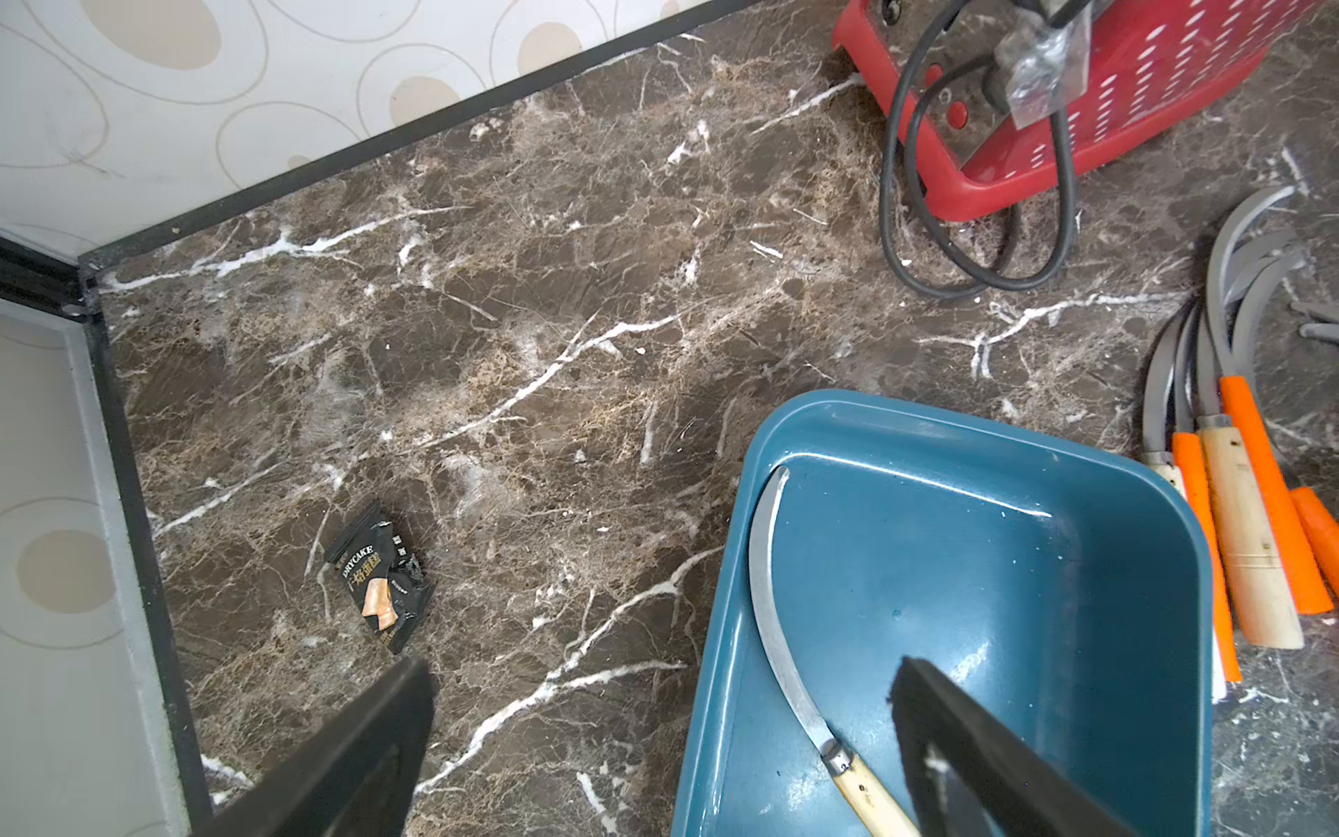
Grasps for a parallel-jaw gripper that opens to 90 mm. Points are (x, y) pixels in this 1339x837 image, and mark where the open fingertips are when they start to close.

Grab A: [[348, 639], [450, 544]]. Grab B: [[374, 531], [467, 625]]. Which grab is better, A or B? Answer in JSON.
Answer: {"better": "A", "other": "finger_hits_object"}

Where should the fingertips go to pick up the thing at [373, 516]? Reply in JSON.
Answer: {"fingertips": [[349, 610], [428, 537]]}

